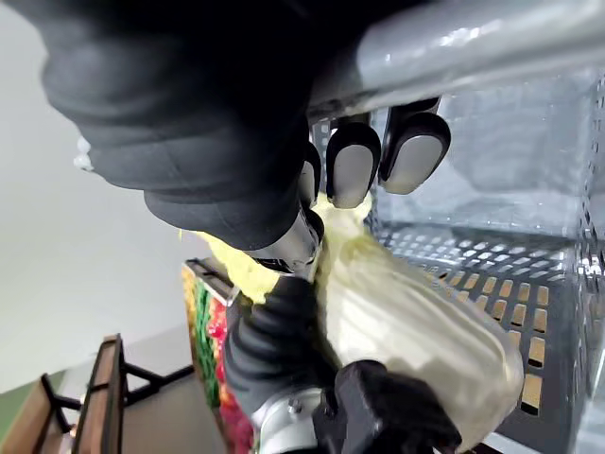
farther object (the point at (409, 55) | the point at (443, 427)) ... the point at (443, 427)
the handle @ (492, 38) distance from viewpoint ... 46 mm
deeper of the point at (401, 204) and the point at (349, 380) ... the point at (401, 204)
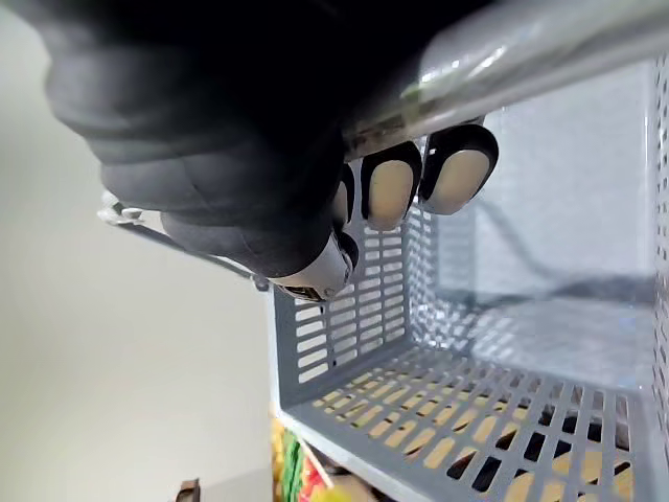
farther object (the handle @ (545, 47) | the point at (310, 411)) ... the point at (310, 411)
the point at (639, 304) distance from viewpoint ... 241 mm
deeper of the point at (468, 114) and the point at (398, 434) ... the point at (398, 434)
